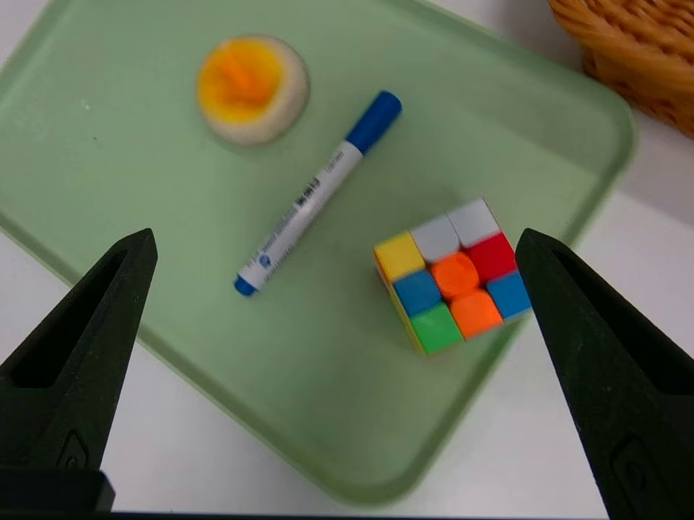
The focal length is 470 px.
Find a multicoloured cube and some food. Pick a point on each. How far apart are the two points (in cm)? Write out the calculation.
Multicoloured cube: at (446, 264), depth ~ 21.3 cm
Food: at (252, 82), depth ~ 28.2 cm
Gap in the image plane ~ 14.4 cm
Depth gap = 28.2 - 21.3 = 6.9 cm
Distance = sqrt(gap in the image plane**2 + depth gap**2) = sqrt(14.4**2 + 6.9**2) = 16.0 cm
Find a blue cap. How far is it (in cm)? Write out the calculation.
Pixel: (381, 113)
Edge pixels: (356, 146), (395, 95)
Apparent size = sqrt((395 - 356)**2 + (146 - 95)**2) = 64 px
True size ~ 3.8 cm
Depth = focal length * true size / apparent size = 470 * 3.8 / 64 = 27.9 cm
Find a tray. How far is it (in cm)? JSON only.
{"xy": [87, 159], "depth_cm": 32.2}
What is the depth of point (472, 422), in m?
0.25
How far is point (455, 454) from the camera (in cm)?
25.3
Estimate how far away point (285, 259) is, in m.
0.28
